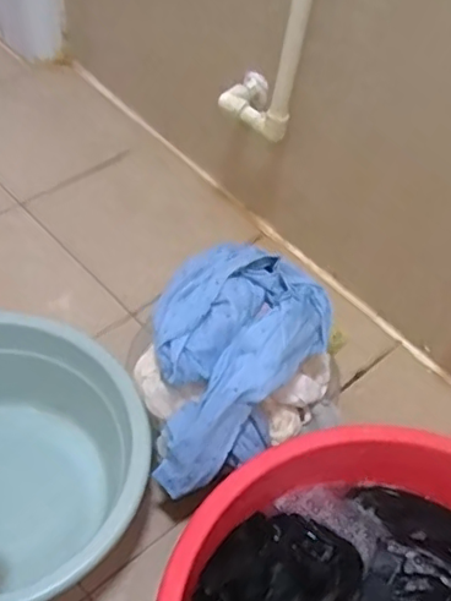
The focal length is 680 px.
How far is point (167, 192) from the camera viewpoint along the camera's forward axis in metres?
1.37

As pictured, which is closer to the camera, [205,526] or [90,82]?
[205,526]

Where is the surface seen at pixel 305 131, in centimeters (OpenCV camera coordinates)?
(12.6, -26.2, 110.6)

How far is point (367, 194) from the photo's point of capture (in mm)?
1068

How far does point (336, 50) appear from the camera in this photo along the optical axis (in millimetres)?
994

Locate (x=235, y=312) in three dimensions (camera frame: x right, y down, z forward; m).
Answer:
(0.012, 0.015, 0.805)

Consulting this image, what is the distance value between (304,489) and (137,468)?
0.679 feet

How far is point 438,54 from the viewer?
86.6cm

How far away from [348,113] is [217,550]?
0.64 meters

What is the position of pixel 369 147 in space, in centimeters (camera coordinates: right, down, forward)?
(20.9, -21.9, 101.8)

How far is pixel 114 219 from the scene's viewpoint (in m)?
1.34

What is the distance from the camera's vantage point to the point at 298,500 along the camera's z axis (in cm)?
81.8

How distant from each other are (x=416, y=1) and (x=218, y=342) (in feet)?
1.57

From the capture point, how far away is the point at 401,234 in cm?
105.6

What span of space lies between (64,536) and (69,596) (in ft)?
0.59

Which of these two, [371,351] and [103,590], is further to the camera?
[371,351]

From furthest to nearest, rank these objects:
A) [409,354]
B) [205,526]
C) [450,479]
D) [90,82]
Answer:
[90,82] > [409,354] > [450,479] > [205,526]

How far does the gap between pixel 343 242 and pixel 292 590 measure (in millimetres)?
633

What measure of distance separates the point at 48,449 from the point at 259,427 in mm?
370

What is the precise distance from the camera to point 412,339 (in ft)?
3.74

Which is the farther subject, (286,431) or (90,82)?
(90,82)

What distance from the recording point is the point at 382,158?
100.0 centimetres

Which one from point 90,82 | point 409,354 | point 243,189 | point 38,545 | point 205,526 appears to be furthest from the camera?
point 90,82
